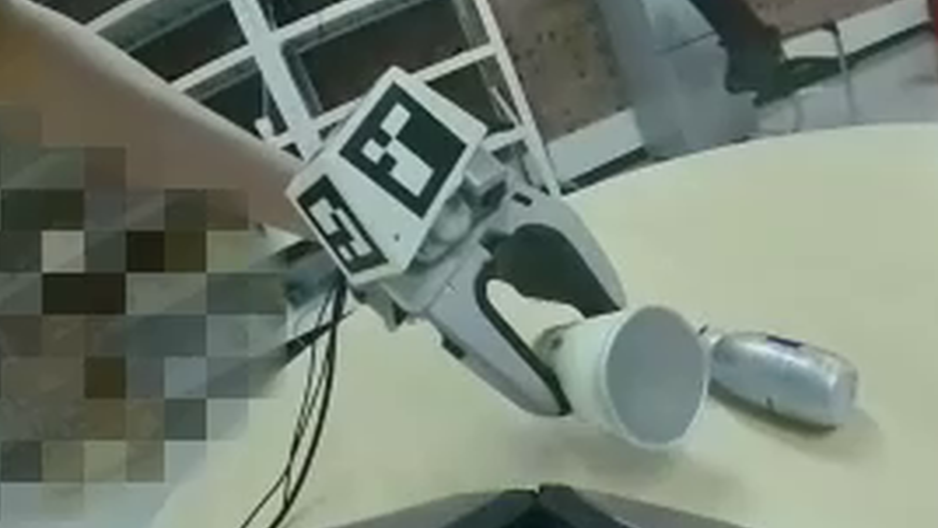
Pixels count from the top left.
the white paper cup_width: 8 centimeters
